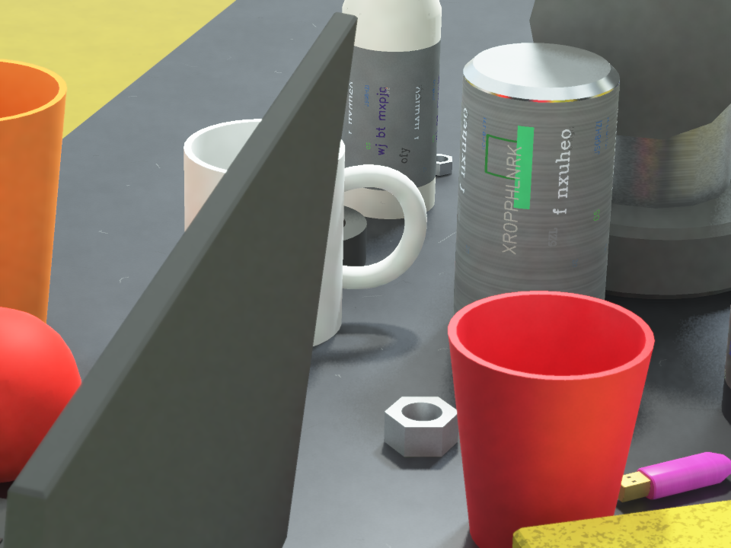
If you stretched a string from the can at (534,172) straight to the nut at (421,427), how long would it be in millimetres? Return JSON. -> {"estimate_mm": 125}
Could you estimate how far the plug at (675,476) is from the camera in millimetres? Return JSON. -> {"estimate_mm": 890}
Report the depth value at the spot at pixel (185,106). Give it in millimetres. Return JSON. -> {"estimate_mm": 1281}
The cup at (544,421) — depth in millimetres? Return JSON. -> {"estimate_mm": 810}
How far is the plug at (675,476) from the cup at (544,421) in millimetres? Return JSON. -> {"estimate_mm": 101}
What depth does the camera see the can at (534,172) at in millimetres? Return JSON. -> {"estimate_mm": 966}
